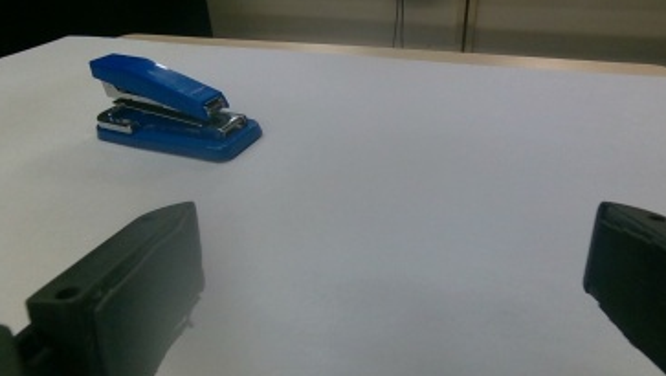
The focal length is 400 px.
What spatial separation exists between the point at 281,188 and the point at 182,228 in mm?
167

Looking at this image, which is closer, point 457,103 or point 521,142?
point 521,142

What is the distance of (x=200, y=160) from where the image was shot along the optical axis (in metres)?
0.284

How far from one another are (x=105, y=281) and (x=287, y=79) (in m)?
0.357

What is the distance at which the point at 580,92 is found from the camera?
0.314 meters

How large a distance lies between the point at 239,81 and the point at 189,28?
1035mm

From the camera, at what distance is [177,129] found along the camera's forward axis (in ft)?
0.971

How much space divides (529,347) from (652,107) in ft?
0.807

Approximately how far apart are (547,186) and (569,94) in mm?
137

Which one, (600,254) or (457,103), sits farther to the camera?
(457,103)

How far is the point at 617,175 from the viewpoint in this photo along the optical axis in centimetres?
22.5

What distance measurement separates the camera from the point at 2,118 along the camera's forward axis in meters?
0.379

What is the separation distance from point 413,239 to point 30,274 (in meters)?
0.194

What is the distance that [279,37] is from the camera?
163.4 centimetres

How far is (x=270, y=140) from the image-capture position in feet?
0.986

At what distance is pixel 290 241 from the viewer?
209 millimetres

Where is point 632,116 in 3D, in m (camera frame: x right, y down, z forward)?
(0.217, -0.052, 0.276)

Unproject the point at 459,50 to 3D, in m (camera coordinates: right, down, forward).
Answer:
(0.467, -0.507, 1.441)

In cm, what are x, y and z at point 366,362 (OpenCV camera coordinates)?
(1.3, 6.6, 15.0)

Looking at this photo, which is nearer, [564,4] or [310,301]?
[310,301]

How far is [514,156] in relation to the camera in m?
0.251

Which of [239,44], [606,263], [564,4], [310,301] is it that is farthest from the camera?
[564,4]

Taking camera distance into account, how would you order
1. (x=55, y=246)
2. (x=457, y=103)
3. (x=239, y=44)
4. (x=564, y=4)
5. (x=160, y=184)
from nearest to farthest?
1. (x=55, y=246)
2. (x=160, y=184)
3. (x=457, y=103)
4. (x=239, y=44)
5. (x=564, y=4)
